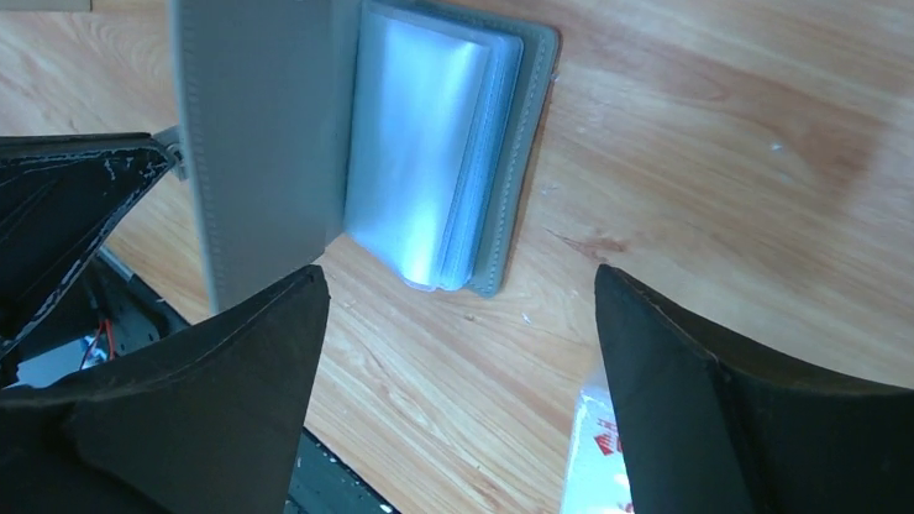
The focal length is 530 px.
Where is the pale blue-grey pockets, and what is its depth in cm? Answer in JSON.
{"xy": [424, 148], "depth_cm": 18.8}
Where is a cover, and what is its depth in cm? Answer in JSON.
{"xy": [256, 131], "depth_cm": 16.8}
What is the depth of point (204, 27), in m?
0.143
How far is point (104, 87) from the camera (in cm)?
34.1
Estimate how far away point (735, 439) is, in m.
0.069
